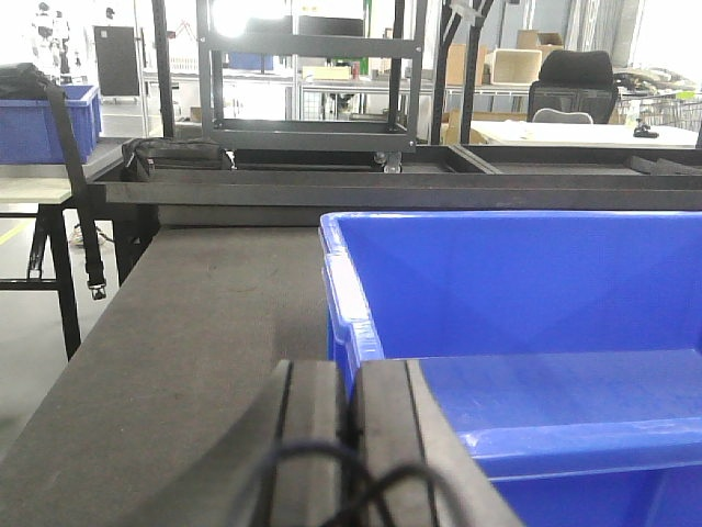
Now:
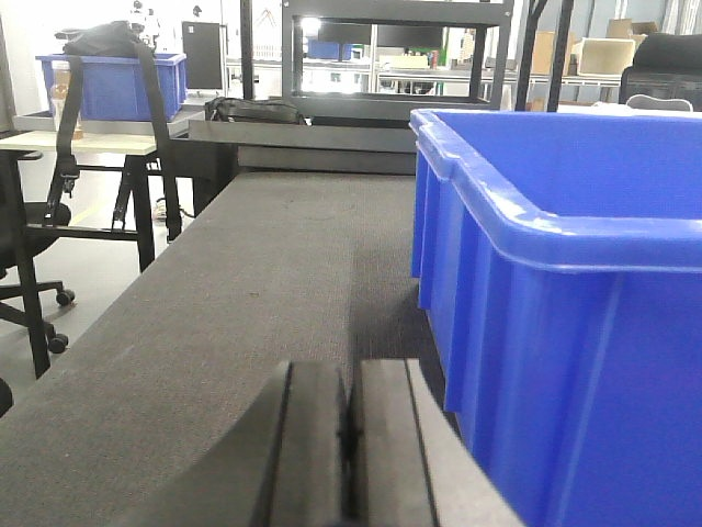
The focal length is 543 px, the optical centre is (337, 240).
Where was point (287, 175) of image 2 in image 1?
[210, 230]
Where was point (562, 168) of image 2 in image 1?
[455, 263]
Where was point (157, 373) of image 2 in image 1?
[85, 505]
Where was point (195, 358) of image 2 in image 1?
[122, 483]
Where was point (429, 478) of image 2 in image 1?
on the gripper
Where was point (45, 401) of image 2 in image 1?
out of view
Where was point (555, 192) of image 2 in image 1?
[451, 283]
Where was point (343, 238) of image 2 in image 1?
[265, 315]
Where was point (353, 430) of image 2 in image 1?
on the gripper
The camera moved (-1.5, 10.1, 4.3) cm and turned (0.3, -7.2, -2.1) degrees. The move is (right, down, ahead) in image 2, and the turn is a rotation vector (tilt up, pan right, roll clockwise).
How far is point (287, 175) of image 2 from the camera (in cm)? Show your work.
Same point in image 1: (210, 230)
Lens distortion: small
With the camera's turn undone = (210, 230) rotated by (-0.3, 7.2, 2.1) degrees = (281, 230)
Shift in y = 230 - 175 = 55 px
Pixels from centre = 230 - 240 = -10 px
Depth = (focal length × move down - pixels from centre × move ahead) / shift = (543 × 10.1 - (-10) × 4.3) / 55 = (5484.3 - (-43)) / 55 = 5527.3 / 55 = 100.5 cm
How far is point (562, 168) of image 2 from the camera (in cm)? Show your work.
Same point in image 1: (455, 263)
Lens distortion: small
With the camera's turn undone = (455, 263) rotated by (-0.3, 7.2, 2.1) degrees = (528, 272)
Shift in y = 272 - 168 = 104 px
Pixels from centre = 272 - 240 = 32 px
Depth = (focal length × move down - pixels from centre × move ahead) / shift = (543 × 10.1 - 32 × 4.3) / 104 = (5484.3 - 137.6) / 104 = 5346.7 / 104 = 51.4 cm
